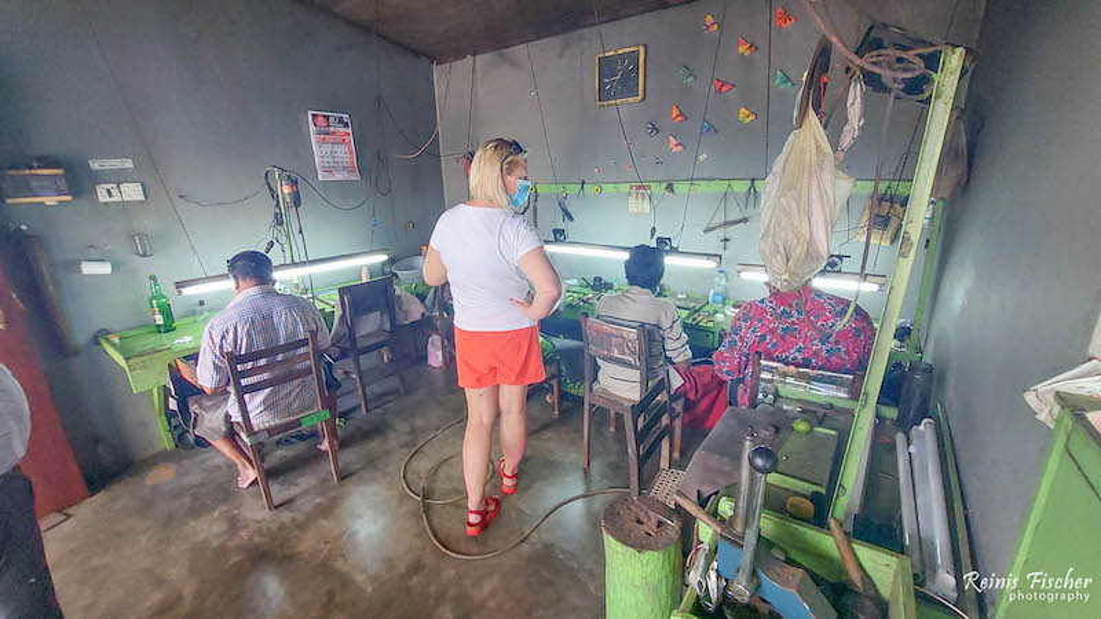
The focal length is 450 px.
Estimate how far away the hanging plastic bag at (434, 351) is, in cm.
462.5
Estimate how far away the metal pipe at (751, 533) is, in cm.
104.3
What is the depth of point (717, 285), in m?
3.986
